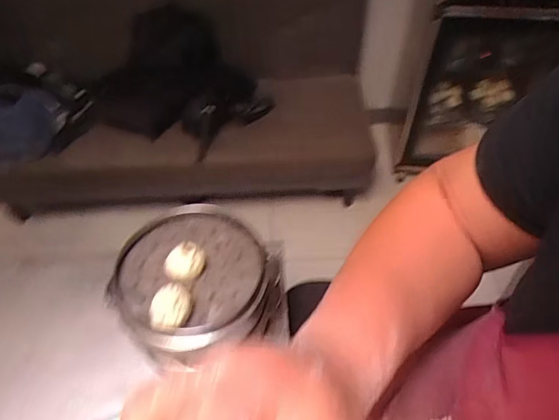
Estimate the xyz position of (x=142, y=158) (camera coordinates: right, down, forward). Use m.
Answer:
(-0.494, -0.185, 1.550)

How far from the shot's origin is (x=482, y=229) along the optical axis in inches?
12.26

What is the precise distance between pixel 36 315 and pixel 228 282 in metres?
0.343

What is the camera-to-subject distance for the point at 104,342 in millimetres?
633

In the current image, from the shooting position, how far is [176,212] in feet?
1.937

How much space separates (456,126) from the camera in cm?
179.2

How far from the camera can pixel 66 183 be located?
1.737 m

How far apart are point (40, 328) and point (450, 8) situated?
1.313 meters

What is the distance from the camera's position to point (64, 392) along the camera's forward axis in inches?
23.44

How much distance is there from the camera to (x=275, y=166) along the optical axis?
1518mm

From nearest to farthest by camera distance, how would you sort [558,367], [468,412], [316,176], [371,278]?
[558,367] < [468,412] < [371,278] < [316,176]

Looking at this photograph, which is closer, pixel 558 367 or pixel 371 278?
pixel 558 367

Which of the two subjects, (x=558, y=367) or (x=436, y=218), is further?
(x=436, y=218)

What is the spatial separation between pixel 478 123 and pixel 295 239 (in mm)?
892

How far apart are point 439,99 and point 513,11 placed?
14.91 inches

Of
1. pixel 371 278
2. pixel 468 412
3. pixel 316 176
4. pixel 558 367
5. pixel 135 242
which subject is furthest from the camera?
pixel 316 176

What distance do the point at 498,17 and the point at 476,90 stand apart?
33.3cm

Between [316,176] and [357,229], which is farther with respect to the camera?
[357,229]

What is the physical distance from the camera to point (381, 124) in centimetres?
203.5

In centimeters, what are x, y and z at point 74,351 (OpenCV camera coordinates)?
(-29.8, 20.6, 62.6)

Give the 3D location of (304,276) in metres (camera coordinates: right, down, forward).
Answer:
(0.095, 0.256, 1.650)

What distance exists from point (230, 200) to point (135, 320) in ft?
4.141

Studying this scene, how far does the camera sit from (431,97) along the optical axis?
1.635 metres
